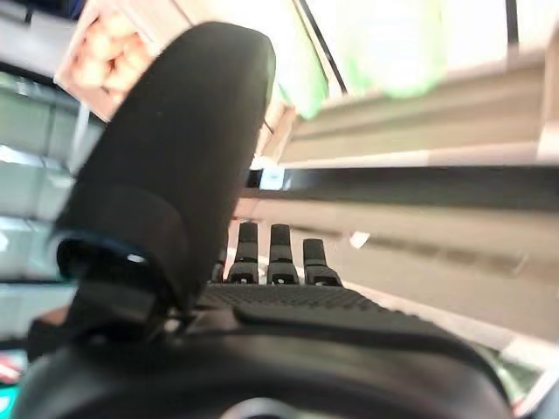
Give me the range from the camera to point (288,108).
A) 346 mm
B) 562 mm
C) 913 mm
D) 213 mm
B
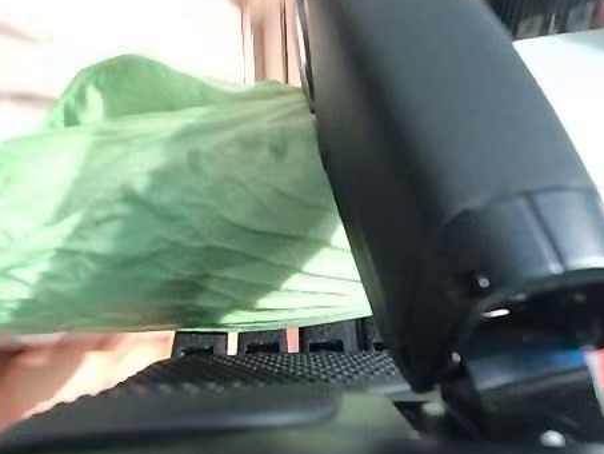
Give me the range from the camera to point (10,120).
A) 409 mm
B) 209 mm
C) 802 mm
A
